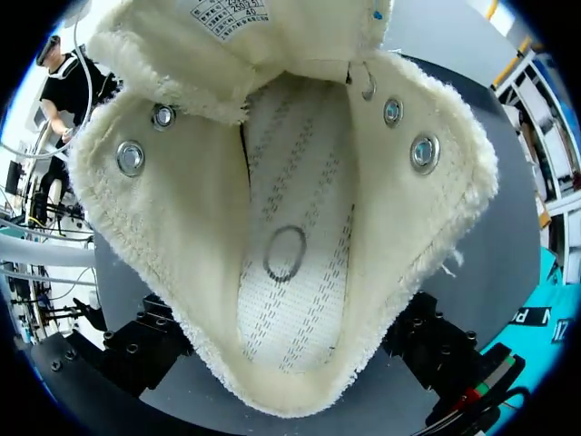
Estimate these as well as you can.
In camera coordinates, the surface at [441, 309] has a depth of 10.5cm.
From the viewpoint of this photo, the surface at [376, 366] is 10.0cm away.
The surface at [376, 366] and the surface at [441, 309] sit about 6.9cm from each other.
